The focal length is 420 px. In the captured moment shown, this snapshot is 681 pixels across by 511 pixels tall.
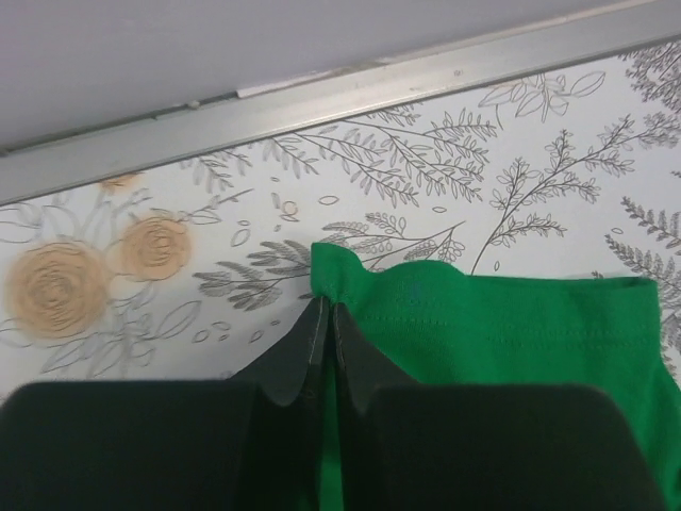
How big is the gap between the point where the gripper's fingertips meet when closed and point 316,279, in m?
0.01

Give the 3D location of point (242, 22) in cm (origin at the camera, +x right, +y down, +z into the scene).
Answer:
(-3.4, -8.8, 15.5)

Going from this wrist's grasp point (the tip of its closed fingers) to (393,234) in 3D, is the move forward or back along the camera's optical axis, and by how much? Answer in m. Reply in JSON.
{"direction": "forward", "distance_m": 0.026}

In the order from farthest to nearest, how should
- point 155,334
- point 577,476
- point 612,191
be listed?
point 612,191, point 155,334, point 577,476

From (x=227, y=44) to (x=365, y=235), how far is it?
0.309 feet

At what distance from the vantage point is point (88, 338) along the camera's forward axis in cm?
16.1

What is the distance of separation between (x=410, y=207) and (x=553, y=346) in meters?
0.08

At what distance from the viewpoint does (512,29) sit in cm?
19.9

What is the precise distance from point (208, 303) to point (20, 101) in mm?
108

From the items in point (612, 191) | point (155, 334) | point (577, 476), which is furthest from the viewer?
point (612, 191)

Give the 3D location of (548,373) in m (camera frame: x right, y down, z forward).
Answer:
(0.085, 0.045, 0.163)

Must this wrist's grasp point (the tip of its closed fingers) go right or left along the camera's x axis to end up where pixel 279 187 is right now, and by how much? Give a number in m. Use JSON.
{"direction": "left", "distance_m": 0.021}

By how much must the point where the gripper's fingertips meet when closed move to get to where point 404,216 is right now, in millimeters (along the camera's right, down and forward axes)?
(32, -36, 27)

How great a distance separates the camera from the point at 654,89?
19.4 centimetres

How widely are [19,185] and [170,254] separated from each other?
0.234ft

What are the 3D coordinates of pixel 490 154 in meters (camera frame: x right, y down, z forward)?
(0.070, -0.046, 0.183)

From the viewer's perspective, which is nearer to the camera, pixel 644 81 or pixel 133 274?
pixel 133 274

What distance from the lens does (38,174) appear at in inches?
6.85

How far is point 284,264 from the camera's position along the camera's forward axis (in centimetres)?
17.0

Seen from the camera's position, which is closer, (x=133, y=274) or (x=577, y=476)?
(x=577, y=476)

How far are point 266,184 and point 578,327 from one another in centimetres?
14.0

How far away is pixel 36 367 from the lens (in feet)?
0.52

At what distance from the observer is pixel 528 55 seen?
19.5 centimetres

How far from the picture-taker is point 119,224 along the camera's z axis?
6.65 inches

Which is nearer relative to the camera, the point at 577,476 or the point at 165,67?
the point at 577,476

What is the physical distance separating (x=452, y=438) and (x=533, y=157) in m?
0.18

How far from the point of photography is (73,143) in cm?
18.0
